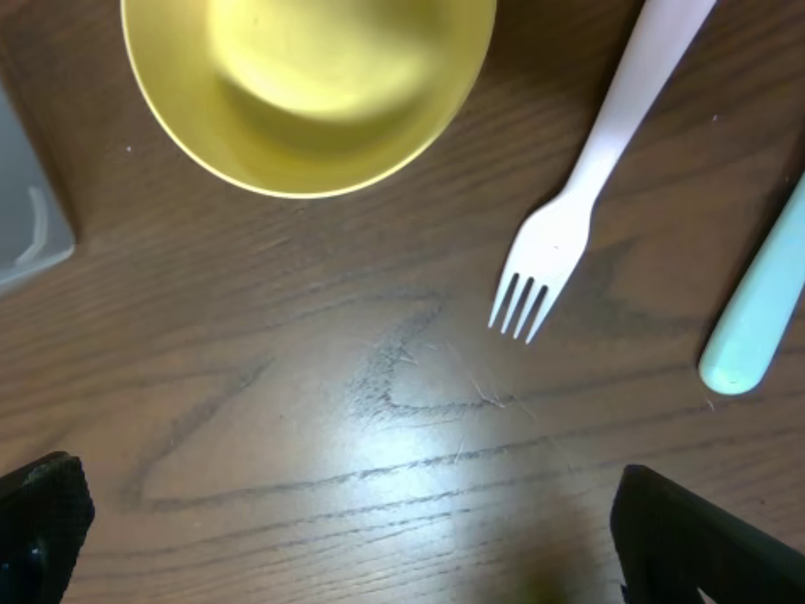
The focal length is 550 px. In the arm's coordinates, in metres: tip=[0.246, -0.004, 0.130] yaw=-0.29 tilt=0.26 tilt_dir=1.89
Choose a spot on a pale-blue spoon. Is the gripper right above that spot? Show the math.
Pale-blue spoon: at (787, 255)
Where the gripper would land: (396, 315)
Offset right in the image ≈ 0.142 m
Offset up in the image ≈ 0.031 m
Image right, in the arm's axes = (cos(yaw), sin(yaw)) = (cos(-0.29), sin(-0.29)) = (0.958, -0.286)
Image up, in the arm's axes = (-sin(yaw), cos(yaw)) = (0.286, 0.958)
Move = offset right × image right + offset up × image up = 0.142 × (0.958, -0.286) + 0.031 × (0.286, 0.958) = (0.145, -0.011) m
Target = tip + move = (0.246, -0.004) + (0.145, -0.011) = (0.391, -0.015) m
Length of the move = √(0.145² + (-0.011)²) = 0.145 m
Lined up (within 0.02 m)? 0.145 ≥ 0.02, so no
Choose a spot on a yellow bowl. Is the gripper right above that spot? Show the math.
Yellow bowl: at (310, 85)
Where the gripper would land: (396, 315)
Offset right in the image ≈ -0.036 m
Offset up in the image ≈ 0.093 m
Image right, in the arm's axes = (cos(yaw), sin(yaw)) = (cos(-0.29), sin(-0.29)) = (0.958, -0.286)
Image up, in the arm's axes = (-sin(yaw), cos(yaw)) = (0.286, 0.958)
Move = offset right × image right + offset up × image up = -0.036 × (0.958, -0.286) + 0.093 × (0.286, 0.958) = (-0.008, 0.099) m
Target = tip + move = (0.246, -0.004) + (-0.008, 0.099) = (0.238, 0.095) m
Length of the move = √((-0.008)² + 0.099²) = 0.099 m
Lined up (within 0.02 m)? 0.099 ≥ 0.02, so no
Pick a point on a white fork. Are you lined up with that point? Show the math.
White fork: at (577, 214)
Where the gripper would land: (396, 315)
Offset right in the image ≈ 0.068 m
Offset up in the image ≈ 0.044 m
Image right, in the arm's axes = (cos(yaw), sin(yaw)) = (cos(-0.29), sin(-0.29)) = (0.958, -0.286)
Image up, in the arm's axes = (-sin(yaw), cos(yaw)) = (0.286, 0.958)
Move = offset right × image right + offset up × image up = 0.068 × (0.958, -0.286) + 0.044 × (0.286, 0.958) = (0.078, 0.023) m
Target = tip + move = (0.246, -0.004) + (0.078, 0.023) = (0.324, 0.019) m
Length of the move = √(0.078² + 0.023²) = 0.081 m
Lined up (within 0.02 m)? 0.081 ≥ 0.02, so no
